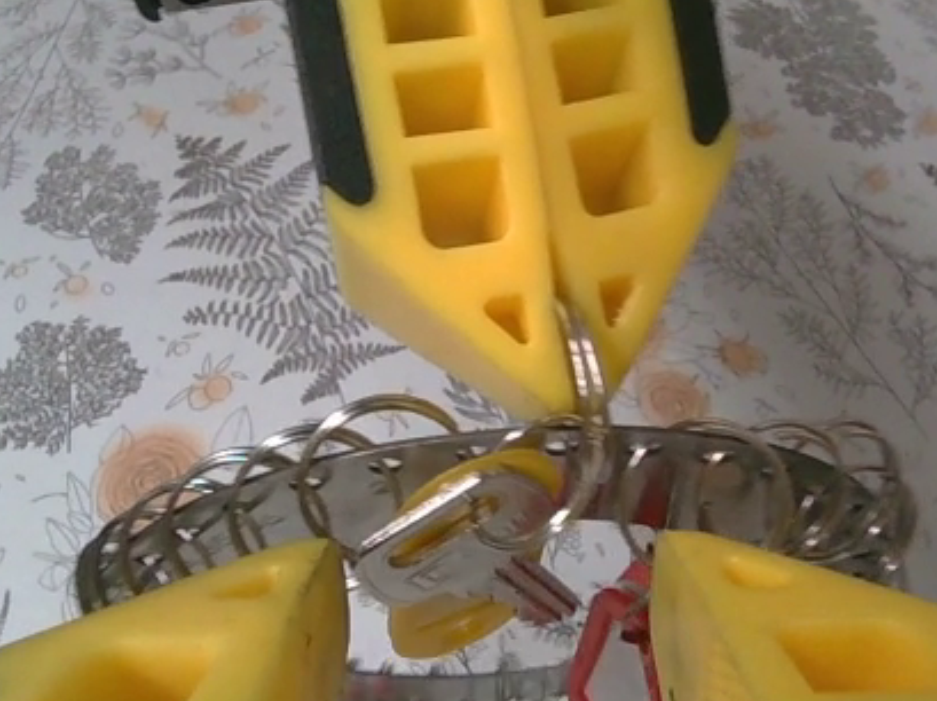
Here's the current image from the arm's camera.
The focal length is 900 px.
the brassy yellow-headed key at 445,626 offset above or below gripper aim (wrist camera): 1.2 in down
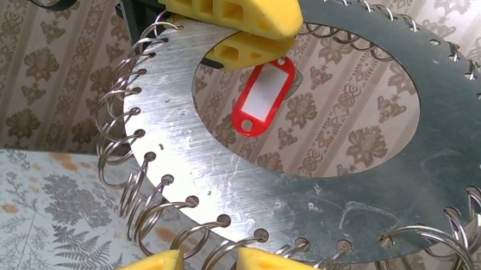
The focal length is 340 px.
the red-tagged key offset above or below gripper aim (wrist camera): 0.6 in up
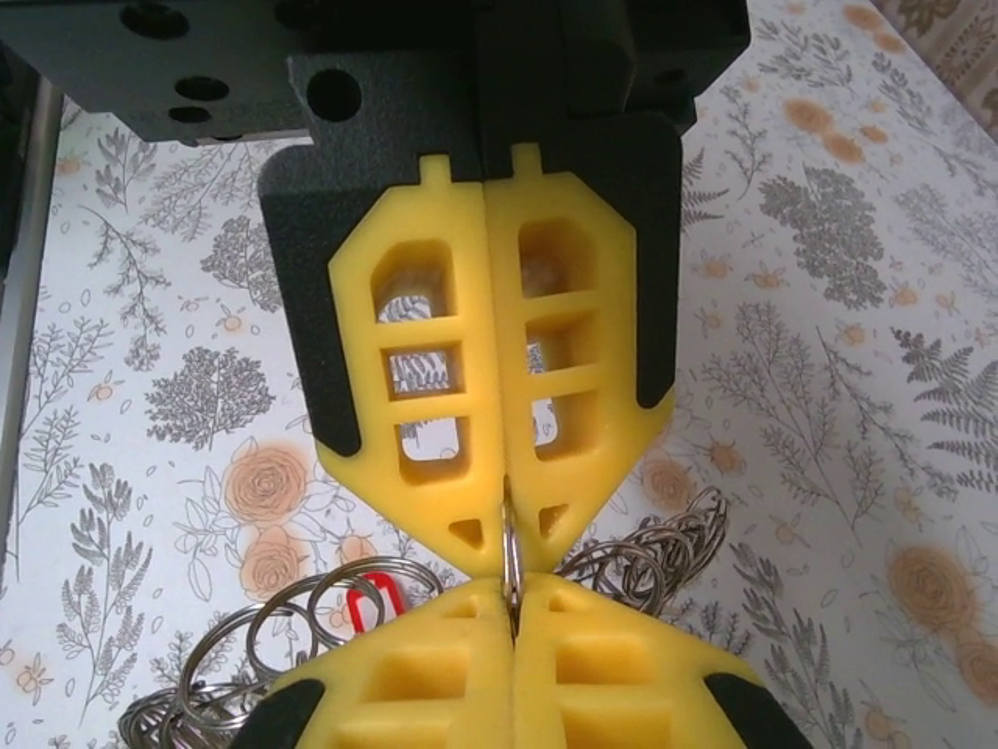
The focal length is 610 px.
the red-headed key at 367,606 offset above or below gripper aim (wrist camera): 5.5 in down
